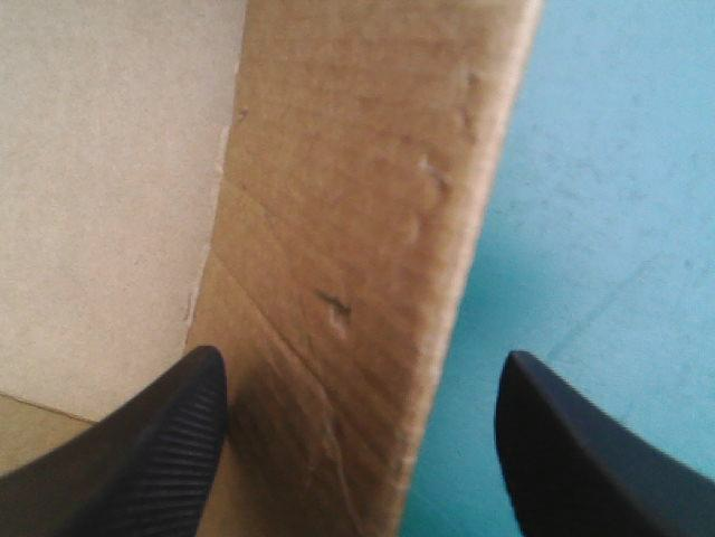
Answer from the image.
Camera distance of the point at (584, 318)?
0.17 meters
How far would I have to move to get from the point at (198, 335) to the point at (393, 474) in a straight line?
0.11 meters
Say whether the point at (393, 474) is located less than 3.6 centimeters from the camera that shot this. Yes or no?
no
